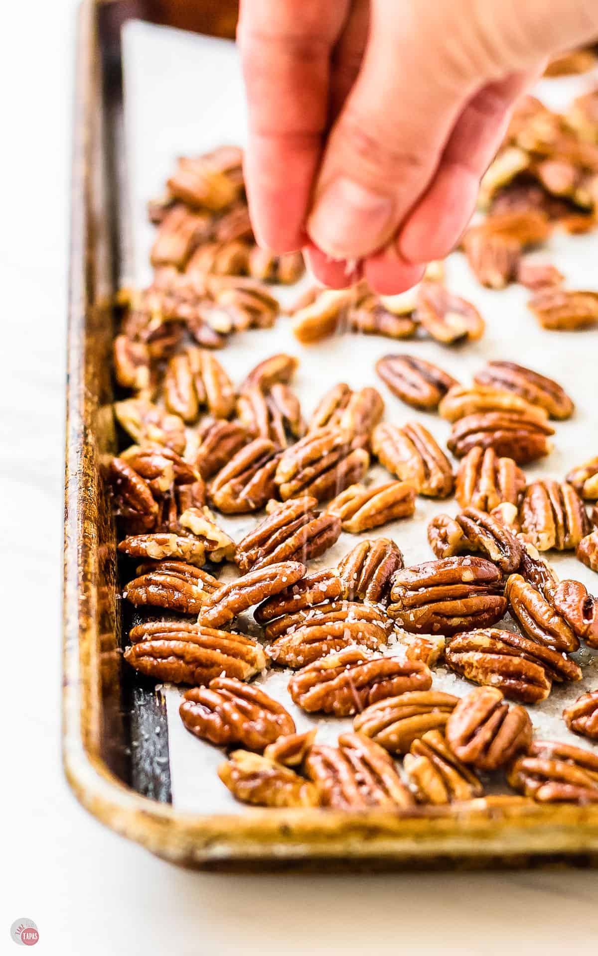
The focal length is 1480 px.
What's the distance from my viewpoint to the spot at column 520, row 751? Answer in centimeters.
32.3 cm.
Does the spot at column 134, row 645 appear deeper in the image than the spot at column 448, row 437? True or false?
False.
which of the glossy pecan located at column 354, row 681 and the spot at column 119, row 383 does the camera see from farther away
The spot at column 119, row 383.
